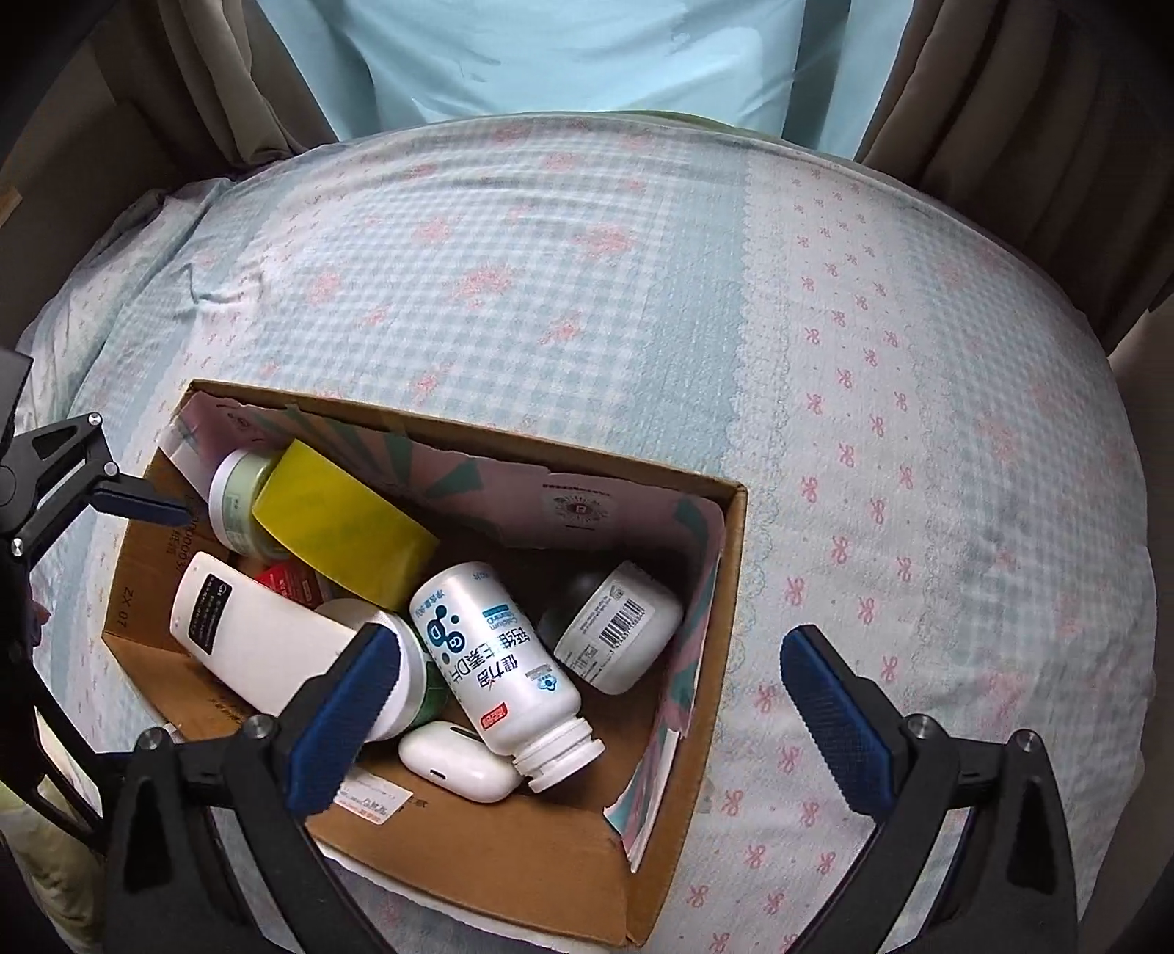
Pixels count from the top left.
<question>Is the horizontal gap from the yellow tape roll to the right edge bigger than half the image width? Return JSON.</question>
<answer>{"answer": "yes"}</answer>
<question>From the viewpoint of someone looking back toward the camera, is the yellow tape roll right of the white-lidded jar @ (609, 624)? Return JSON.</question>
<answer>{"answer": "yes"}</answer>
